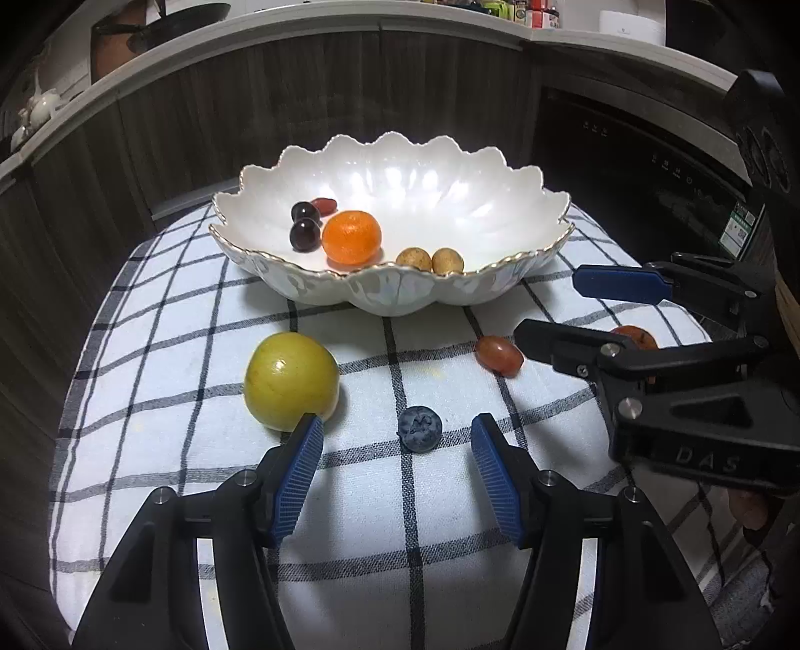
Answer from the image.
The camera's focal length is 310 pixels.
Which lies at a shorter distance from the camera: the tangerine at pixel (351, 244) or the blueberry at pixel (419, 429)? the blueberry
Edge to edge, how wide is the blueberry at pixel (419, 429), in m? 0.021 m
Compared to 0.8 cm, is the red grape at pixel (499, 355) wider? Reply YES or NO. YES
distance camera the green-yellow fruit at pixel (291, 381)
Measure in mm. 123 mm
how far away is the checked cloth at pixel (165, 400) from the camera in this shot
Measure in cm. 15.3 cm
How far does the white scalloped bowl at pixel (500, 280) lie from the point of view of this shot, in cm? 15.0 cm
